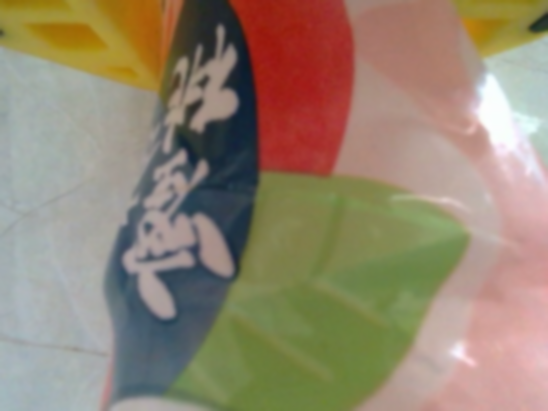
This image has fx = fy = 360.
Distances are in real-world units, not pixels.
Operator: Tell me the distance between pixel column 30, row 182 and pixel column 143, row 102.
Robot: ~0.04 m
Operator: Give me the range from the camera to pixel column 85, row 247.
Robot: ~0.10 m
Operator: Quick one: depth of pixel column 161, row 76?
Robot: ~0.08 m
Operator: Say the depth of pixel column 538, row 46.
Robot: ~0.11 m
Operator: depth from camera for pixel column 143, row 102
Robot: ~0.11 m
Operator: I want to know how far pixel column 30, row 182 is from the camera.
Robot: ~0.10 m
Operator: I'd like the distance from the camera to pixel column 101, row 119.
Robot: ~0.10 m
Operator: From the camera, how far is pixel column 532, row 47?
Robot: ~0.11 m
